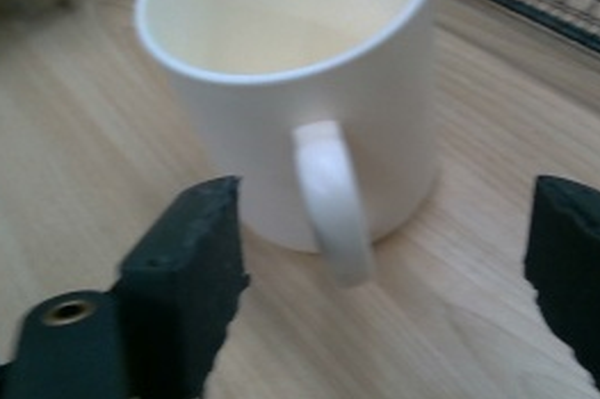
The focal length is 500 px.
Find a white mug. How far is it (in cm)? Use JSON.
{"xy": [297, 78], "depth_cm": 11.9}
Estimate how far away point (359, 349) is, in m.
0.16
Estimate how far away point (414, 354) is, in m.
0.16
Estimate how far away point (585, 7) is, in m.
0.24
